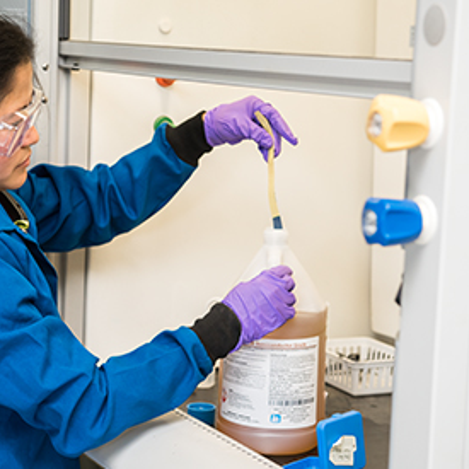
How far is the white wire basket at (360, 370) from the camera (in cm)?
152.9
